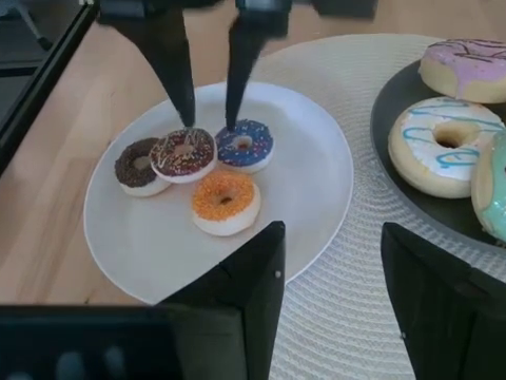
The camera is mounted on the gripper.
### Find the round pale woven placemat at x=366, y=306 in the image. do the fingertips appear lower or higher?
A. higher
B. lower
A

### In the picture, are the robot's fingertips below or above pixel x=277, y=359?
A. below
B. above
B

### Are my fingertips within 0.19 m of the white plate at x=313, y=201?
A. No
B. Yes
B

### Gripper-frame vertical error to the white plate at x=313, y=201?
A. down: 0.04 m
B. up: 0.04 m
A

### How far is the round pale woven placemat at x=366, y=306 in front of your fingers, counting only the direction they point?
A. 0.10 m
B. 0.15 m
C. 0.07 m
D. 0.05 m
C

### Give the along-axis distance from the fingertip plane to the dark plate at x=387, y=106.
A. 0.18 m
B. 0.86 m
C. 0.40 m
A

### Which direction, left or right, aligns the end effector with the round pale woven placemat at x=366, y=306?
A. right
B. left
A

